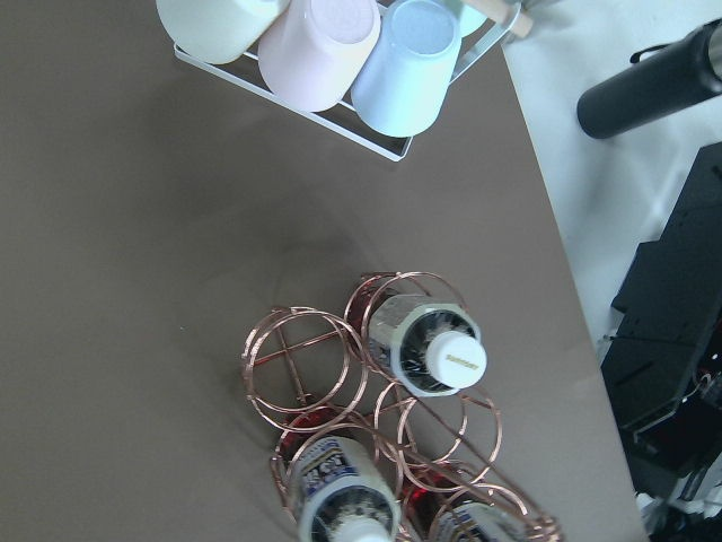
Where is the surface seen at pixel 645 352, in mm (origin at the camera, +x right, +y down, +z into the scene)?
(334, 93, 617)

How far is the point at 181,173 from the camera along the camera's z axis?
0.455 meters

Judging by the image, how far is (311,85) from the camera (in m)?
0.389

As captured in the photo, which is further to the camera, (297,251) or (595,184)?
(595,184)

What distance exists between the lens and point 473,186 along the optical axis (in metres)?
0.527

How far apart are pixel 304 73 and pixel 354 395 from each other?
27.8 centimetres

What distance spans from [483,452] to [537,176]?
0.284 meters

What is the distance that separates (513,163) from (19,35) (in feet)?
1.509

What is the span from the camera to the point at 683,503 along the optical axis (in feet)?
1.849

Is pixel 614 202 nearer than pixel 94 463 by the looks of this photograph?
No

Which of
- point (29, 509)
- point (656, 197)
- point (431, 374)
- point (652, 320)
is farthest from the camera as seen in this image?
point (656, 197)

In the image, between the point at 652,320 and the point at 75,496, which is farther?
the point at 652,320

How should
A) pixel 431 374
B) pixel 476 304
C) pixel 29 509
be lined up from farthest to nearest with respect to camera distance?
pixel 476 304
pixel 29 509
pixel 431 374

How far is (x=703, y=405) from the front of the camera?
1.905ft

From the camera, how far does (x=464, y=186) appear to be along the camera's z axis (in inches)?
20.64

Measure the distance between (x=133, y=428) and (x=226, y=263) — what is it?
0.155 meters

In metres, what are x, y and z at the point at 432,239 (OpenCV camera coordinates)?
(0.069, -0.033, 0.512)

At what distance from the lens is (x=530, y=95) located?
65.9cm

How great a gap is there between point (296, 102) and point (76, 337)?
0.259m

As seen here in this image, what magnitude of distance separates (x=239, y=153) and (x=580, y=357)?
39.6cm

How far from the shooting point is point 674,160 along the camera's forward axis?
0.701m

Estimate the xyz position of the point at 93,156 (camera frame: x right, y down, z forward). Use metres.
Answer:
(-0.224, -0.098, 0.438)

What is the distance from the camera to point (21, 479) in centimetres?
40.8
